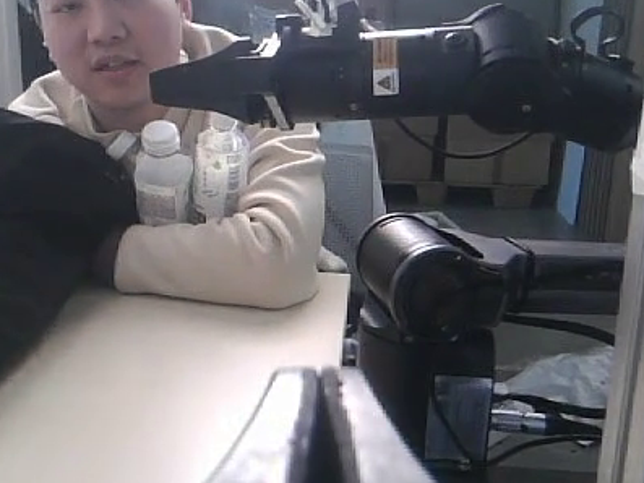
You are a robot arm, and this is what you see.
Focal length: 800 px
How far into the scene is the spot at (41, 141), counting from the camera?
A. 87.5 cm B. 190.3 cm
Answer: A
Is the spot at (252, 474) located more distant from the camera compared to the spot at (297, 41)?
A. No B. Yes
Answer: A
Camera distance of the seated person located at (112, 7)?
A. 78.6 cm B. 135.8 cm
Answer: A
How far apart, point to point, are the seated person located at (112, 7) and the spot at (602, 307)?
A. 37.0 cm B. 53.8 cm
Answer: B
